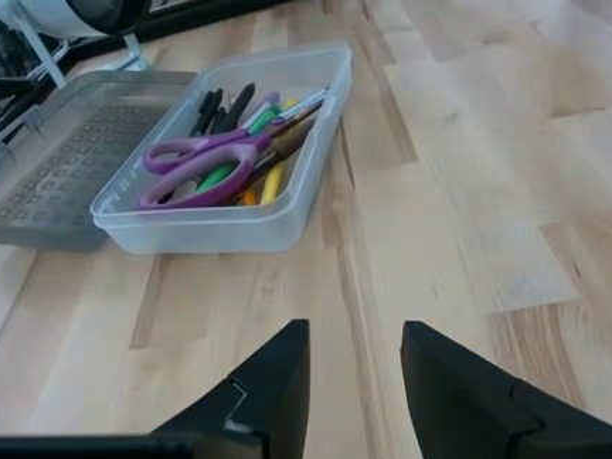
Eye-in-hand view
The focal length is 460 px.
**Question:** Tell me the horizontal and vertical moves to align the end effector with the green pen @ (274, 111).
[A] right 42mm; down 42mm
[B] right 42mm; up 42mm
[C] left 42mm; down 42mm
[D] left 42mm; up 42mm
**Answer:** [D] left 42mm; up 42mm

**Question:** Calculate the tool-frame translation, excluding approach, that aligns the gripper with the purple scissors.
[A] right 65mm; down 21mm
[B] left 65mm; up 21mm
[C] right 65mm; up 21mm
[D] left 65mm; down 21mm
**Answer:** [B] left 65mm; up 21mm

**Question:** How far ahead of your fingertips is the green pen @ (274, 111), counting only the way the gripper faces?
[A] 275mm
[B] 160mm
**Answer:** [A] 275mm

**Question:** Robot self-check: advance 450mm in gripper direction; still short of the purple scissors?
[A] No
[B] Yes
**Answer:** [A] No

